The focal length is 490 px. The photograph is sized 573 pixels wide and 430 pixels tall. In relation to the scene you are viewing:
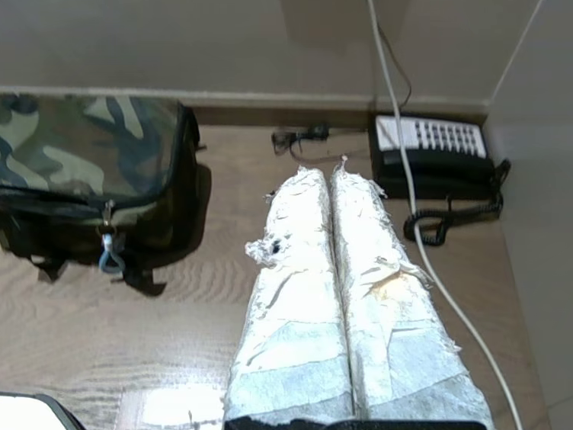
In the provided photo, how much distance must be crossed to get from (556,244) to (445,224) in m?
0.192

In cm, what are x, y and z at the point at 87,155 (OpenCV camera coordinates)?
(-28.8, -8.5, 70.8)

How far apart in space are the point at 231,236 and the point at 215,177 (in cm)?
12.8

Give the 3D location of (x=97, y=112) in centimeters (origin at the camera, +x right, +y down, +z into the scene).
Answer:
(-29.1, -15.7, 75.5)

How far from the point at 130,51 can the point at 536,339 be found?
0.792m

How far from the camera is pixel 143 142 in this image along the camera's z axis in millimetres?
731

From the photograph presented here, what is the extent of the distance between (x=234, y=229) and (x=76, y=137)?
28.7 centimetres

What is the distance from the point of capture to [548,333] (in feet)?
2.272

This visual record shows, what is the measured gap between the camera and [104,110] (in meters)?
0.758

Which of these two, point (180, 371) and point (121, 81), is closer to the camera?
point (180, 371)

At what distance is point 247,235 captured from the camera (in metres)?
0.842

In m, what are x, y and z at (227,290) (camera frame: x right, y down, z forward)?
(-0.094, 0.121, 0.782)

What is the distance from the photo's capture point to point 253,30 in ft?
2.584

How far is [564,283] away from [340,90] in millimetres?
485

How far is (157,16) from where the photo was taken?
2.522 ft

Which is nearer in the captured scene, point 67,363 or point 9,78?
point 67,363

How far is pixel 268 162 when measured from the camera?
0.919 metres

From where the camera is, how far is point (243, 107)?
0.922 meters

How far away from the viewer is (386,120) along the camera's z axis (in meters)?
0.910

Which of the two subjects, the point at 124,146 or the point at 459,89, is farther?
the point at 459,89

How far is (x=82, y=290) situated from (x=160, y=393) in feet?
0.692
